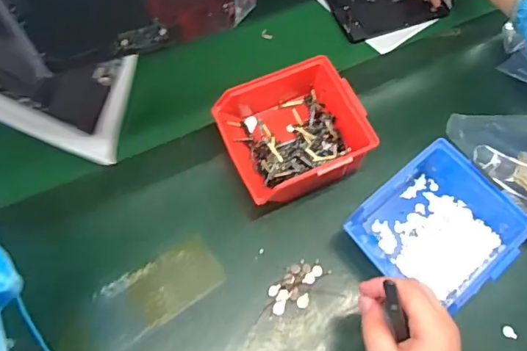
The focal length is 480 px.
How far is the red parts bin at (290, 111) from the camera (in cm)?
50.9
